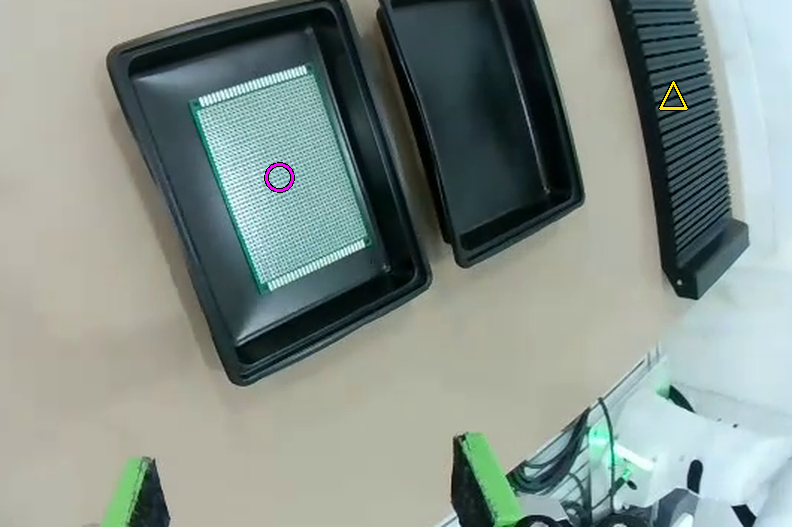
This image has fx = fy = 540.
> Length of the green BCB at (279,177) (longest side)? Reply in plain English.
My estimate is 118 millimetres.
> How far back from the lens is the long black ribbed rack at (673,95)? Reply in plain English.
Close to 451 millimetres.
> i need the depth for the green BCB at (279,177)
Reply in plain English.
307 millimetres or so.
